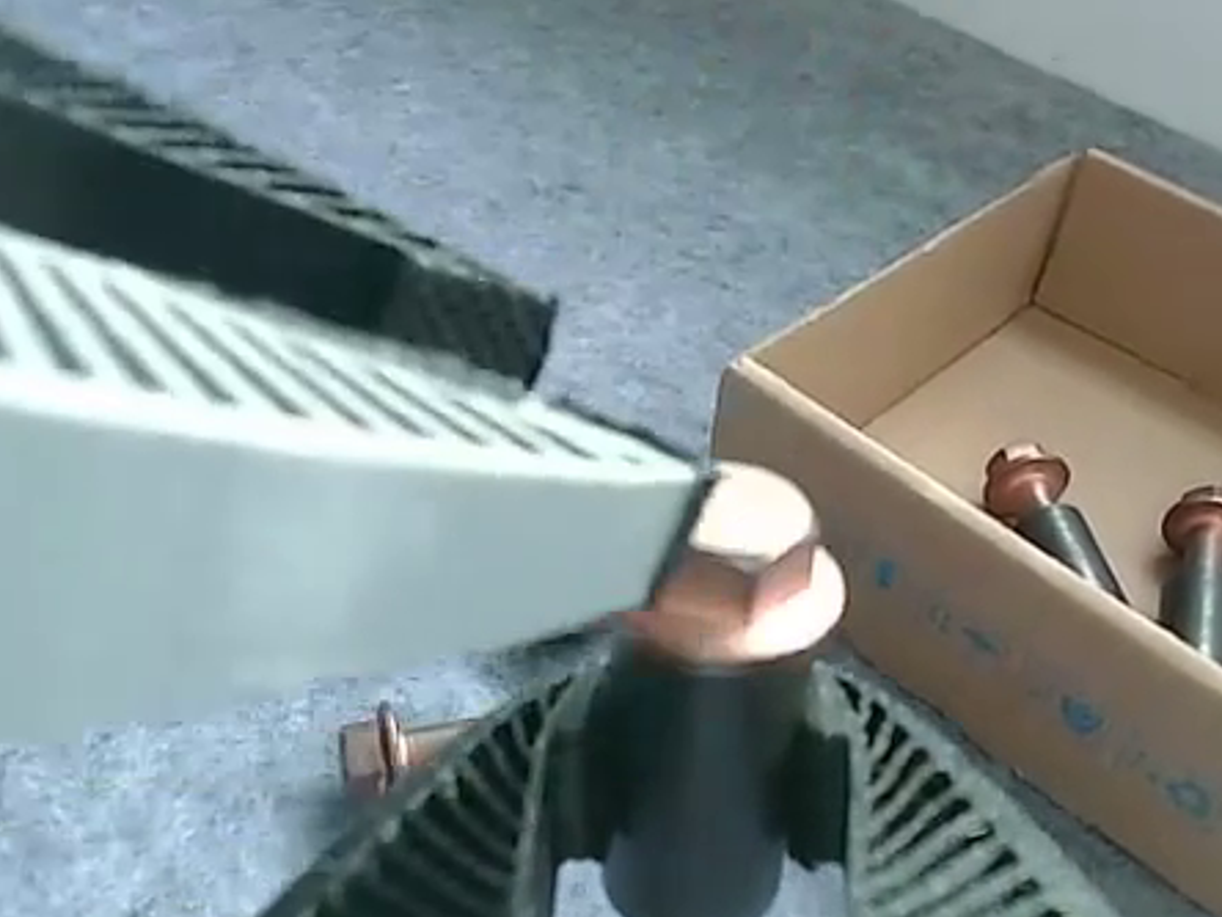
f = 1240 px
Query: To push the cardboard box at [1113, 320] off the farther of the photo's left and right edges, which side of it do I poke, right or left?
(A) left
(B) right
Result: (B) right
Query: If the robot was trying to centre the copper bolt at [1027, 477], did its aim overshoot to the left?
(A) no
(B) yes
Result: (B) yes
